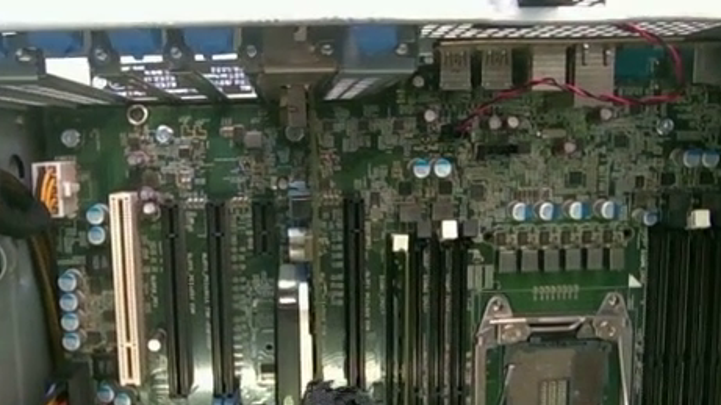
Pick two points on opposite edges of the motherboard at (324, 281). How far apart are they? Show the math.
True size ≈ 27.3 cm
Edge pixels: (61, 296), (651, 263)
Apparent size = sqrt((651 - 61)^2 + (296 - 263)^2) = 591 px
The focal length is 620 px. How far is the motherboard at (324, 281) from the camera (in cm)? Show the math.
Depth = focal length * true size / apparent size = 620 * 27.3 / 591 = 28.6 cm
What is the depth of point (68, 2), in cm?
12.4
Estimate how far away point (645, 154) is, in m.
0.284
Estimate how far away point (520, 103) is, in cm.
27.7
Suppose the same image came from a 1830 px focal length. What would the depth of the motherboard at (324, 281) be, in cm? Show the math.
Depth = focal length * true size / apparent size = 1830 * 27.3 / 591 = 84.5 cm
